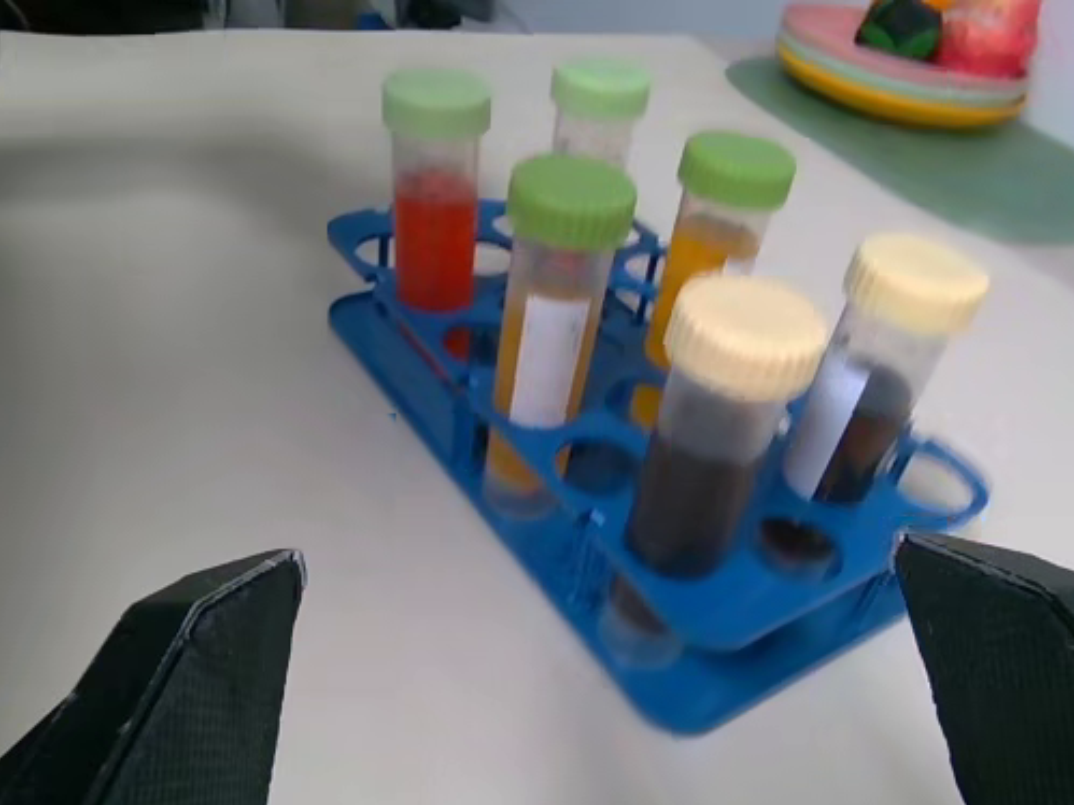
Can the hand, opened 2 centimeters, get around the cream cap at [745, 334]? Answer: No
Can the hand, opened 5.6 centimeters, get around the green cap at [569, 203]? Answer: Yes
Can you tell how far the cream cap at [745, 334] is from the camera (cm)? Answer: 17.7
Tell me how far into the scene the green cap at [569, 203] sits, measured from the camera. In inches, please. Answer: 8.4
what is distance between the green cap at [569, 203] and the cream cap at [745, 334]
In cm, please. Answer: 6.6
